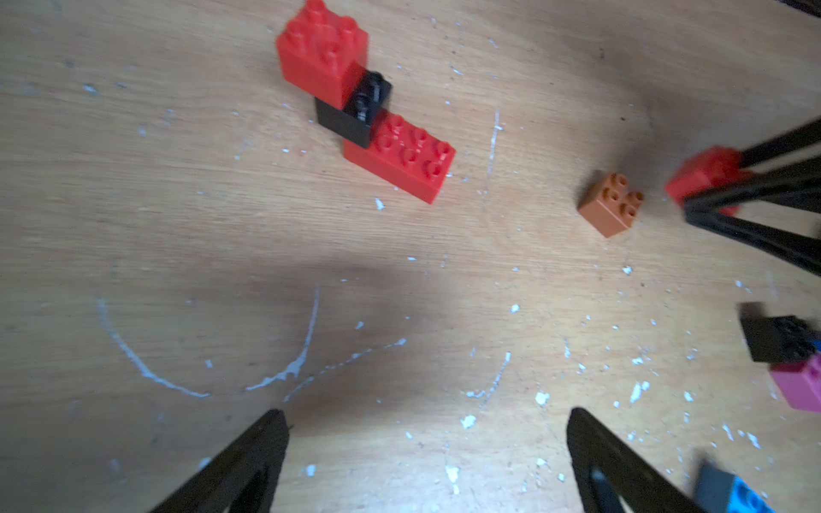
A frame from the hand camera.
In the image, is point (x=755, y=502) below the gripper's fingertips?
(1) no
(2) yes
(2)

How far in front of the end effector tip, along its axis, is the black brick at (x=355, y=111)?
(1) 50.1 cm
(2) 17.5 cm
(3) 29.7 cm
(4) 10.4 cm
(4)

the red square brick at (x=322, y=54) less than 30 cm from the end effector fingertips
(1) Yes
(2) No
(1)

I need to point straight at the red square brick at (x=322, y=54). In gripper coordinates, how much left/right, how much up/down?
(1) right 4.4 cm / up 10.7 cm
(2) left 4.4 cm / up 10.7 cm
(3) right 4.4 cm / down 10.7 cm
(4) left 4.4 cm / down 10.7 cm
(2)

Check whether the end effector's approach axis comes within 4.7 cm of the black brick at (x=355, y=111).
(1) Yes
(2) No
(2)

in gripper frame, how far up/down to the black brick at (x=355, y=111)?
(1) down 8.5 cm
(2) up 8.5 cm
(2)

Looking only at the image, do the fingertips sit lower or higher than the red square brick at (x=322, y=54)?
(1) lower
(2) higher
(1)

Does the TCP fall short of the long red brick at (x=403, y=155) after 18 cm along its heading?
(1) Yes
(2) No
(2)

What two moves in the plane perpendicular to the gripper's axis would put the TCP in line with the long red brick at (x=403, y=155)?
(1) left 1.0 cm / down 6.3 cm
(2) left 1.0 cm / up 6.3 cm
(2)

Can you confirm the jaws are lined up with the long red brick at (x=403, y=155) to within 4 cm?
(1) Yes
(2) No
(2)

